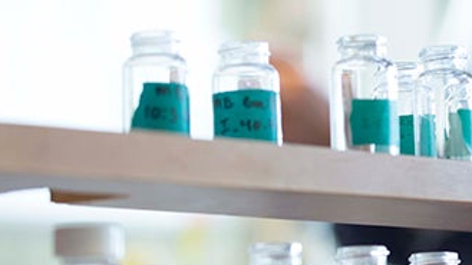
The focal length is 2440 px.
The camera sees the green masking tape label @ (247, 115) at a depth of 99.7 centimeters.
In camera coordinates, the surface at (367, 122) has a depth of 102.2 centimeters.
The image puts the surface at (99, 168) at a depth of 91.9 centimeters.
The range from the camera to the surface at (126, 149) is 92.6 centimeters.
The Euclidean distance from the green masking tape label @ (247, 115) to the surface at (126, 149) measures 8.4 centimeters.
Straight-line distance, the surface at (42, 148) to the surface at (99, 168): 2.5 centimeters.
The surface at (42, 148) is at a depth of 90.5 centimeters.
